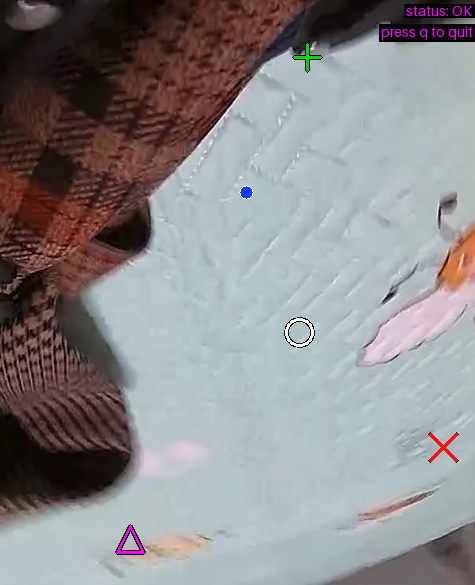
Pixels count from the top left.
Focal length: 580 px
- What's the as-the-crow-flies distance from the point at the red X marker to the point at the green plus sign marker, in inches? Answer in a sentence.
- I get 22.7 inches.
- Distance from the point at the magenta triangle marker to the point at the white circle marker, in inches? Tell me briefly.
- approx 14.5 inches
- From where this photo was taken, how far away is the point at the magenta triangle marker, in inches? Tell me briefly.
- 22.6 inches or so.
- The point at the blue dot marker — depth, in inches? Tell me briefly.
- Looks like 9.1 inches.
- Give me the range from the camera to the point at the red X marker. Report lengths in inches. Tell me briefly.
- Around 25.7 inches.
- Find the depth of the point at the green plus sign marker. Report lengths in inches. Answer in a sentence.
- I'd say 7.4 inches.
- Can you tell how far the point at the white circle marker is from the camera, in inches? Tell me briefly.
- Somewhere near 13.1 inches.
